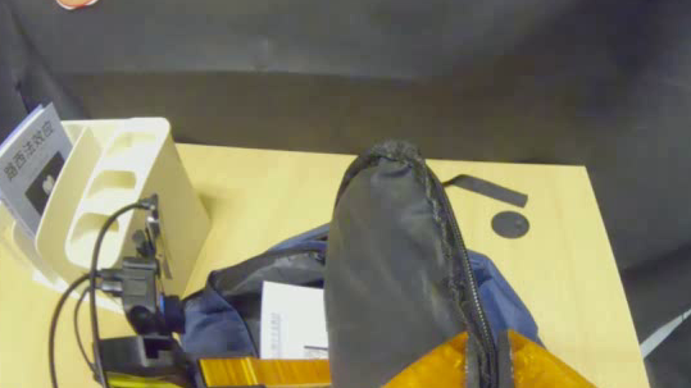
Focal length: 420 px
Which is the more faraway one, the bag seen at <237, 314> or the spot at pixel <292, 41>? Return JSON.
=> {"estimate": "spot at pixel <292, 41>"}
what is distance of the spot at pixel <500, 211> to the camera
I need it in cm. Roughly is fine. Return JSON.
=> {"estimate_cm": 61}
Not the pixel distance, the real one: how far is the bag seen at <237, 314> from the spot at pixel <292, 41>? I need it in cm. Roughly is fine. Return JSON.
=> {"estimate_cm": 45}
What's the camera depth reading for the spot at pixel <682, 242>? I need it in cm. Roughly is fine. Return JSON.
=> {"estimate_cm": 62}
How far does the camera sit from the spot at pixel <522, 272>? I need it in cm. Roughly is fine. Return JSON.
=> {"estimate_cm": 53}
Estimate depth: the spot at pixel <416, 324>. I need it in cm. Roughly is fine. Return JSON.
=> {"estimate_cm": 16}
